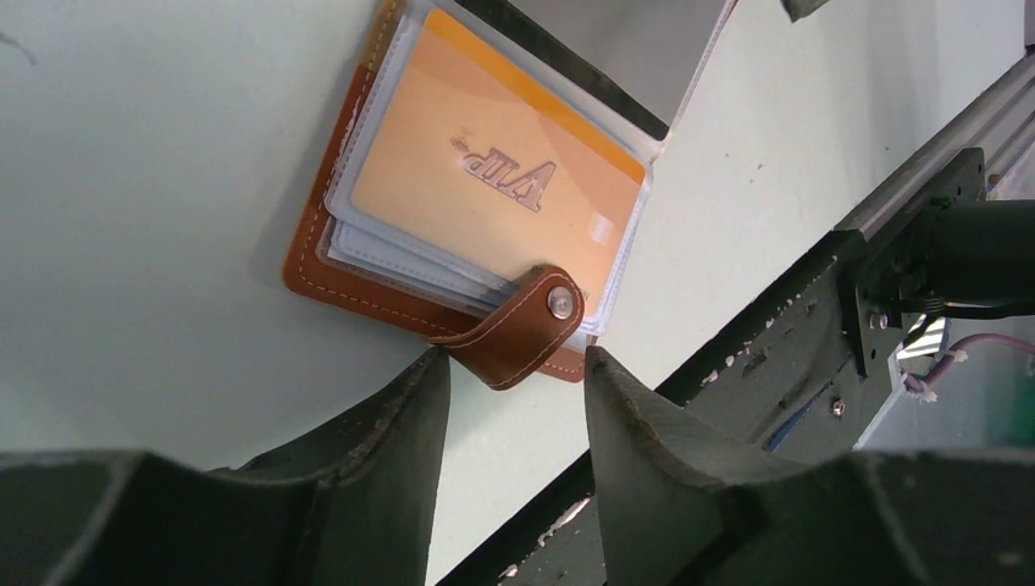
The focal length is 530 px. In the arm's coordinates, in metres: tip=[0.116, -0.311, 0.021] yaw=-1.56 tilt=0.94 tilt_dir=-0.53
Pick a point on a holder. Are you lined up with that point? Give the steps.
Holder: pixel (320, 263)
Spot straight below the gripper: (514, 357)
Error right in the picture ≈ -0.051 m
Error up in the picture ≈ 0.029 m
Picture right, in the arm's axes = (cos(yaw), sin(yaw)) = (cos(-1.56), sin(-1.56)) = (0.011, -1.000)
Picture up, in the arm's axes = (-sin(yaw), cos(yaw)) = (1.000, 0.011)
Move = error right · picture right + error up · picture up = -0.051 · (0.011, -1.000) + 0.029 · (1.000, 0.011) = (0.028, 0.051) m
Target = tip + move = (0.116, -0.311) + (0.028, 0.051) = (0.144, -0.260) m
Length of the move = √(0.028² + 0.051²) = 0.058 m
Lined up (within 0.02 m)? 0.058 ≥ 0.02, so no
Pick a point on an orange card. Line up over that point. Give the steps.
Orange card: pixel (488, 183)
Spot straight below the gripper: (514, 357)
Error right in the picture ≈ -0.007 m
Error up in the picture ≈ 0.048 m
Picture right, in the arm's axes = (cos(yaw), sin(yaw)) = (cos(-1.56), sin(-1.56)) = (0.011, -1.000)
Picture up, in the arm's axes = (-sin(yaw), cos(yaw)) = (1.000, 0.011)
Move = error right · picture right + error up · picture up = -0.007 · (0.011, -1.000) + 0.048 · (1.000, 0.011) = (0.048, 0.008) m
Target = tip + move = (0.116, -0.311) + (0.048, 0.008) = (0.164, -0.303) m
Length of the move = √(0.048² + 0.008²) = 0.049 m
Already lined up (within 0.02 m)? 0.049 ≥ 0.02, so no
